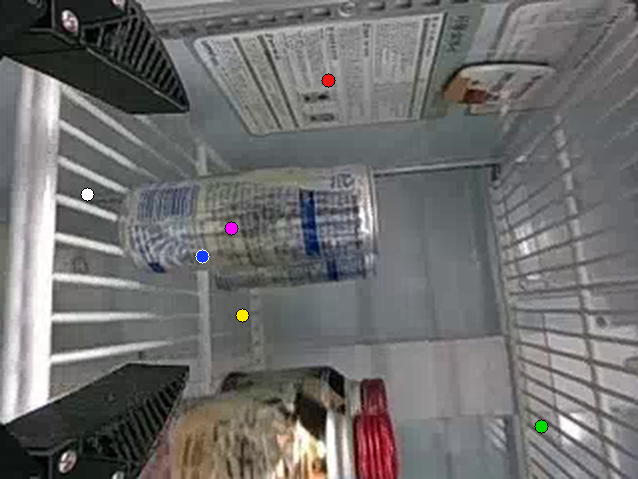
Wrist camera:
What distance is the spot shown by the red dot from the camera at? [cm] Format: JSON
{"result_cm": 28.9}
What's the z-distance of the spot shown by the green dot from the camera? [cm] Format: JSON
{"result_cm": 40.5}
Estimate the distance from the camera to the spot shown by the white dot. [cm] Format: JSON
{"result_cm": 50.2}
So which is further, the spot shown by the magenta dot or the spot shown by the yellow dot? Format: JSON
{"result": "spot shown by the yellow dot"}
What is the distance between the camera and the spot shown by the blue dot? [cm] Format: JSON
{"result_cm": 23.0}
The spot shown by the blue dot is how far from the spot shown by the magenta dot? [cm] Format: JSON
{"result_cm": 2.3}
